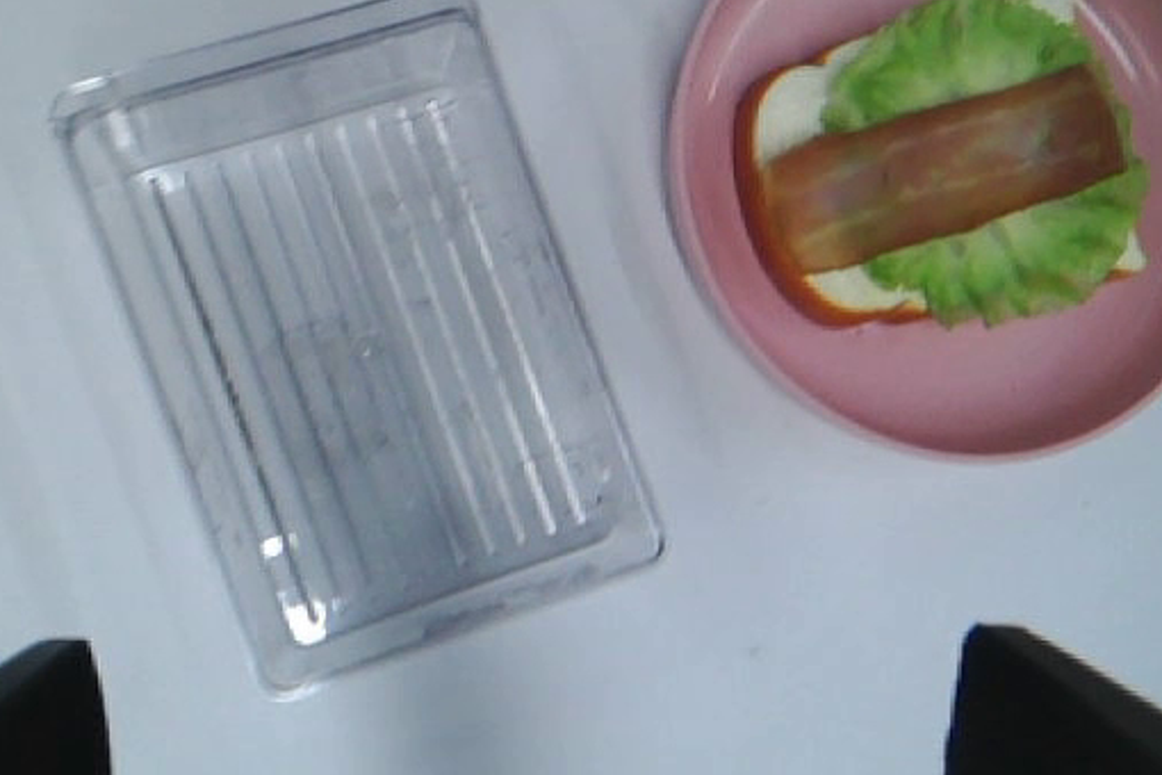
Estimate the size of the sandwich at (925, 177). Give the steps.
Physical size ≈ 13.9 cm
Edges: (751, 233), (1127, 113)
Apparent size = √((1127 - 751)² + (233 - 113)²) = 395 px
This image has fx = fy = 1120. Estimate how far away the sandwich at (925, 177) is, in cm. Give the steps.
Depth = focal length · physical size / apparent size = 1120 · 13.9 / 395 = 39.4 cm
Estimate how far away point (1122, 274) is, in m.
0.408
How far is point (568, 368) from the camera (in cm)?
39.7
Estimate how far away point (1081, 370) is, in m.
0.411
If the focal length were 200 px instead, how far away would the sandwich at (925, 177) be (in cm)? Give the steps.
Depth = focal length · physical size / apparent size = 200 · 13.9 / 395 = 7.0 cm
